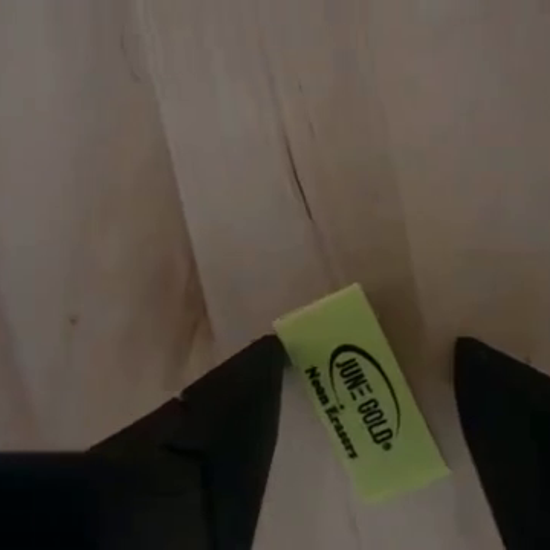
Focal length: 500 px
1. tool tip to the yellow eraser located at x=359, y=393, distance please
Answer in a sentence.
Measured at the fingertips, my distance to the yellow eraser located at x=359, y=393 is 0.008 m.
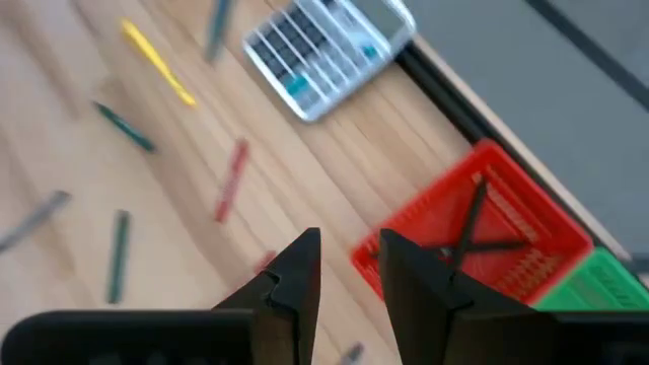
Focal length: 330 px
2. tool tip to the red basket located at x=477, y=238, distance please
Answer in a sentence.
Measured at the fingertips, my distance to the red basket located at x=477, y=238 is 0.240 m.
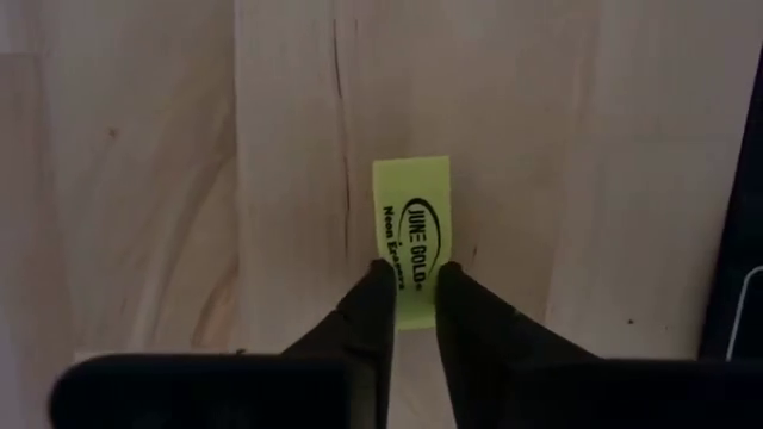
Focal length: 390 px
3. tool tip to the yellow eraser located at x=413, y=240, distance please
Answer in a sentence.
Measured at the fingertips, my distance to the yellow eraser located at x=413, y=240 is 0.015 m.
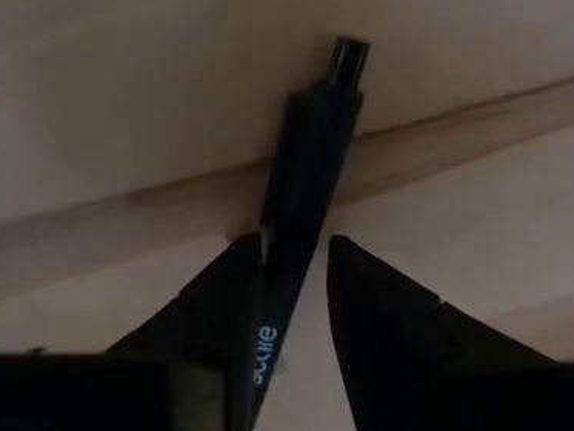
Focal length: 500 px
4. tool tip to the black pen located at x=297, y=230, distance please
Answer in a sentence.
Measured at the fingertips, my distance to the black pen located at x=297, y=230 is 0.012 m.
